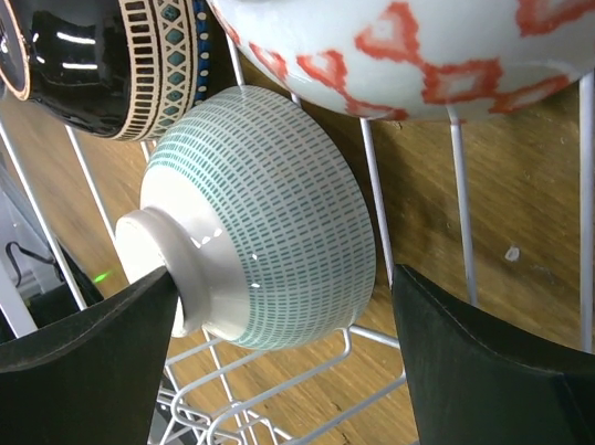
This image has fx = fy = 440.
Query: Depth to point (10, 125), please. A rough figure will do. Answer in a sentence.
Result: Looking through the camera, point (10, 125) is about 53 cm away.
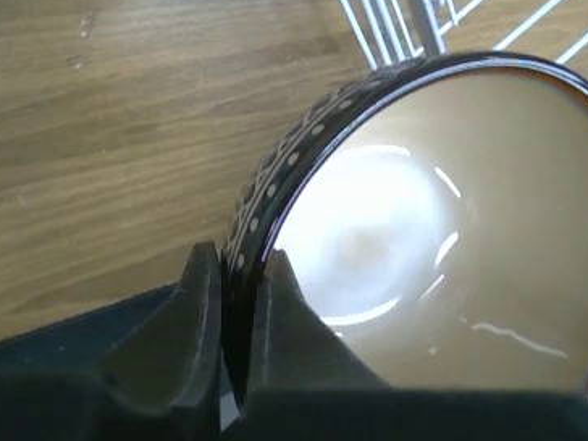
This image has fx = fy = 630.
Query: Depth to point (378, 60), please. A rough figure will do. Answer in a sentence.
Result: Looking through the camera, point (378, 60) is about 35 cm away.
